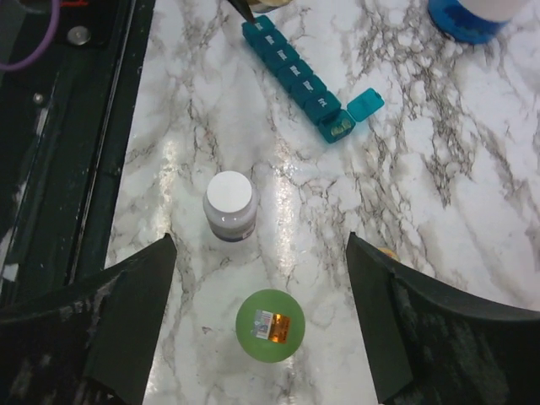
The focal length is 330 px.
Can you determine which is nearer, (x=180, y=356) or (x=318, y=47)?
(x=180, y=356)

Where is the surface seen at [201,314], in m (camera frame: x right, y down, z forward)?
(-0.071, 0.109, 0.328)

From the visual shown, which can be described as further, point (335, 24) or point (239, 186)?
point (335, 24)

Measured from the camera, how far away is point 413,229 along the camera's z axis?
377 millimetres

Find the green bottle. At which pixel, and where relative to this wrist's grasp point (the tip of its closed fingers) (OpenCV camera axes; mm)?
[270, 325], offset (5, 65, 81)

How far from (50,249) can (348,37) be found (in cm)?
45.9

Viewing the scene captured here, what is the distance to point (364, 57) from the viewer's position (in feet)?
1.499

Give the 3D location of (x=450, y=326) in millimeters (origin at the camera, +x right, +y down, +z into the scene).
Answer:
(36, 25, 66)

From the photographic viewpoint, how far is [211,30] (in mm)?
453

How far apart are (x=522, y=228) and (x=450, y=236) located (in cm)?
9.3

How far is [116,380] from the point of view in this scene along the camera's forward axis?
0.098 metres

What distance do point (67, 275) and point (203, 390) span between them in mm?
178

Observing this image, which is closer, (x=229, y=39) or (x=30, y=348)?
(x=30, y=348)

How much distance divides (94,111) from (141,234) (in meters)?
0.169

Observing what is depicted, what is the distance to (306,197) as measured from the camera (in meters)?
0.380

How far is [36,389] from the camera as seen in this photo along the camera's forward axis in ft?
0.218

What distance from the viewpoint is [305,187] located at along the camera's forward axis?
38.4cm

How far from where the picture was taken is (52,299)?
0.085 m
